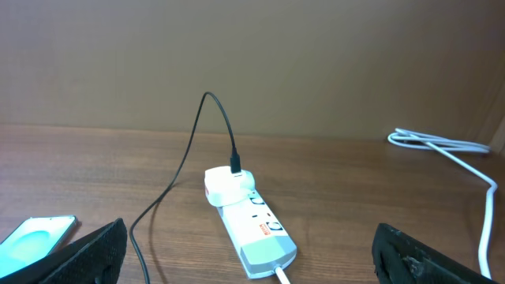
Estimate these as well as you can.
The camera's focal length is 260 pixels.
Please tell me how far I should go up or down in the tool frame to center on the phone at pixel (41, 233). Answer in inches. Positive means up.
-6.6
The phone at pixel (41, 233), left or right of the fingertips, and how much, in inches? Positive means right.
-10.4
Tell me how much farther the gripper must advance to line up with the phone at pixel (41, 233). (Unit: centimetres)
16.9
